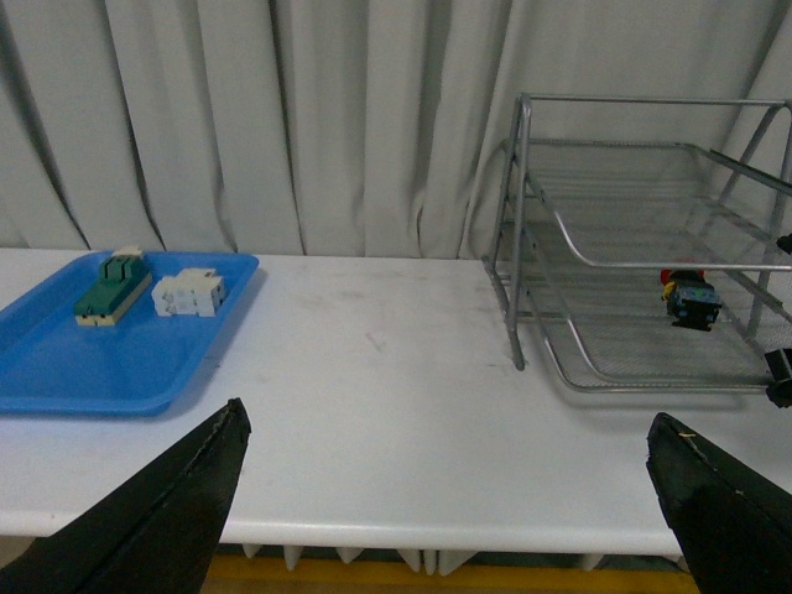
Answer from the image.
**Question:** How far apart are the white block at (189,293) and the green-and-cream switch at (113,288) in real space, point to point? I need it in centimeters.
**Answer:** 10.4 cm

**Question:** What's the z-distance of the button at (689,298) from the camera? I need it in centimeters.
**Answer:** 43.7 cm

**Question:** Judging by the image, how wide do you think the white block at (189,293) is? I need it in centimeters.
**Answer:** 8.3 cm

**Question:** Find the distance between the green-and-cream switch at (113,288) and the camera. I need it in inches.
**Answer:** 23.9 in

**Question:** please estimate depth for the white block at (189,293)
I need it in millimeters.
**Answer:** 592 mm

